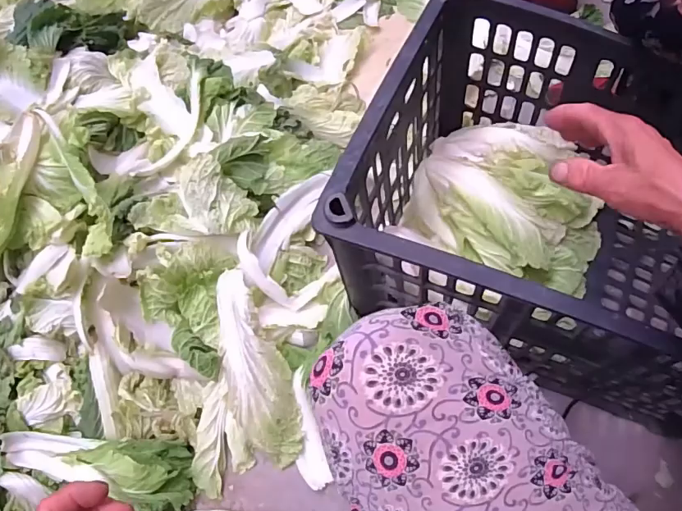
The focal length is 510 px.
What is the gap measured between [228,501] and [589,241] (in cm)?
59.6

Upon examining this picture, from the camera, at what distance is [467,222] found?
58.6 cm

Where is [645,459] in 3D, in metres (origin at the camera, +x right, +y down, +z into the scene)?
(0.401, 0.256, 0.535)

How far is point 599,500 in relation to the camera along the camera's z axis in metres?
0.255

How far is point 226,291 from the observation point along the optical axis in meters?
0.618

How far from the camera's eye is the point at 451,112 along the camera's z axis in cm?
66.4

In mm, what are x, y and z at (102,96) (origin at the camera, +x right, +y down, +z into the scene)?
(-360, -252, 681)

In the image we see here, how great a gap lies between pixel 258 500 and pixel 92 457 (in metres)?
0.227

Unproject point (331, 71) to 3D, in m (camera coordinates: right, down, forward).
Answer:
(-0.020, -0.317, 0.825)

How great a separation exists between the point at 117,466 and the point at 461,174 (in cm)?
55.0

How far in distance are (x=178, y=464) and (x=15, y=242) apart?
0.373 meters

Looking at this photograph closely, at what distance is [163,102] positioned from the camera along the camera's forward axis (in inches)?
27.43

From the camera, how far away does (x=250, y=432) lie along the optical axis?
58.6cm

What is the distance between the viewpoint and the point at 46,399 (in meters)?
0.551

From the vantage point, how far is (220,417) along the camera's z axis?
61.3cm

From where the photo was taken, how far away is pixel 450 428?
252 mm
